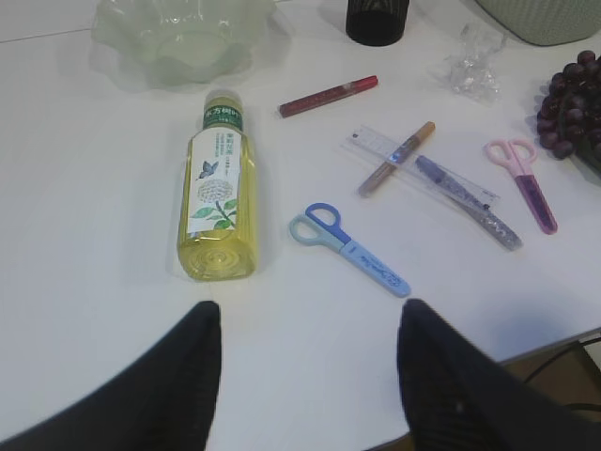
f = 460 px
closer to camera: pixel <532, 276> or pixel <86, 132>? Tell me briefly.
It looks like pixel <532, 276> is nearer.
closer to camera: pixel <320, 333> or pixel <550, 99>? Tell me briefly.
It looks like pixel <320, 333> is nearer.
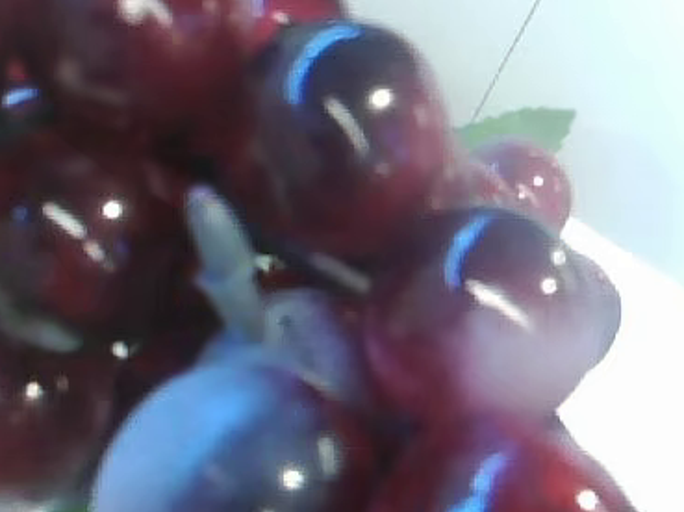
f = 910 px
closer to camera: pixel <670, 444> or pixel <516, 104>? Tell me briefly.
It looks like pixel <670, 444> is nearer.
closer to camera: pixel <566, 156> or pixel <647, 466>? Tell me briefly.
It looks like pixel <647, 466> is nearer.
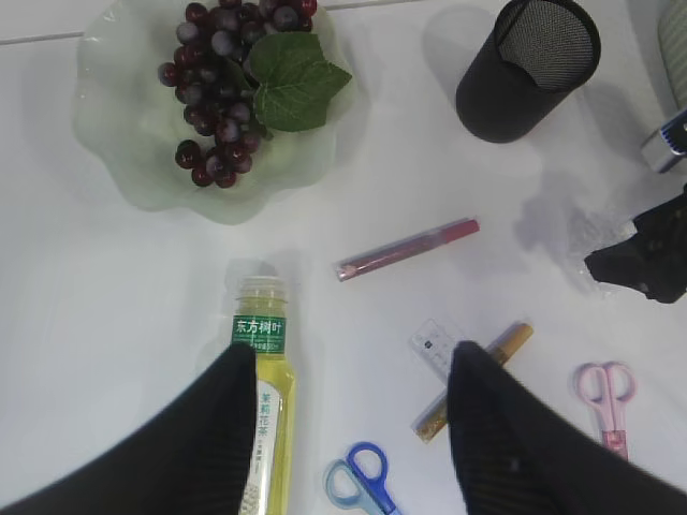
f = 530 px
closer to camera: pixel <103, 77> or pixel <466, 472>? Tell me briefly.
It looks like pixel <466, 472> is nearer.
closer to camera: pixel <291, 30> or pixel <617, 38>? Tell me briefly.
It looks like pixel <291, 30> is nearer.
